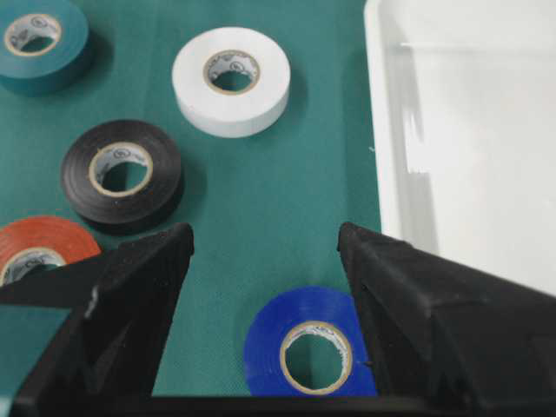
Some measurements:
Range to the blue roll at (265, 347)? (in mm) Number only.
289

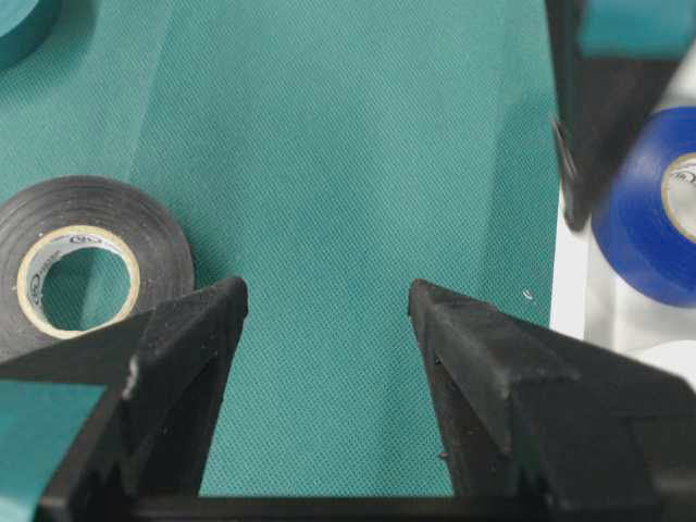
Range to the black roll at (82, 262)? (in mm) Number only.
242

